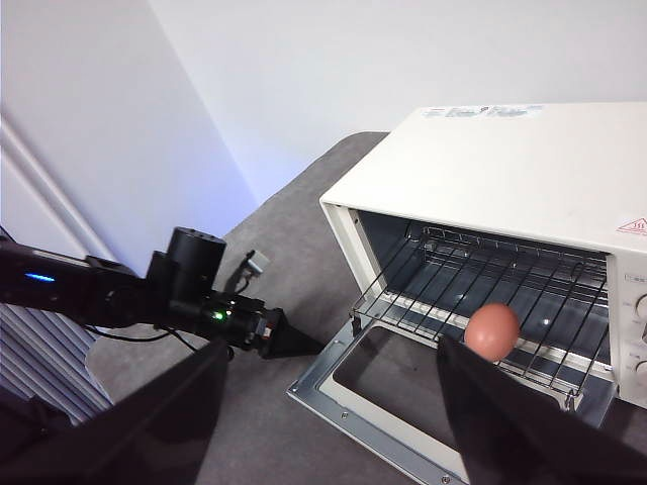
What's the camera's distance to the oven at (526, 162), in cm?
41.2 centimetres

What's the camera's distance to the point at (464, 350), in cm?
10.9 centimetres

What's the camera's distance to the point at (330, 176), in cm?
97.7 centimetres

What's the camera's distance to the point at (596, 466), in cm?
6.6 centimetres

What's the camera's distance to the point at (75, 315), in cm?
42.8 centimetres

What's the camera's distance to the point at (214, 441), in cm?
54.9 centimetres

